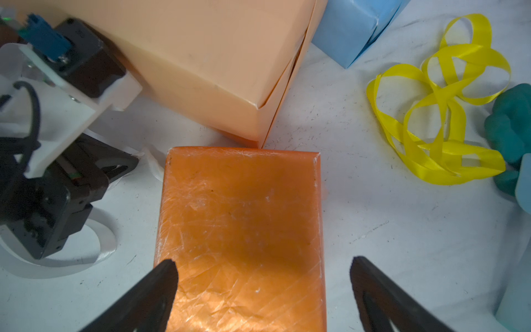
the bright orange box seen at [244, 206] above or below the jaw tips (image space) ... above
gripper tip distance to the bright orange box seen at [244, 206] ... 5.7 centimetres
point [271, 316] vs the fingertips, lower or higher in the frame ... lower
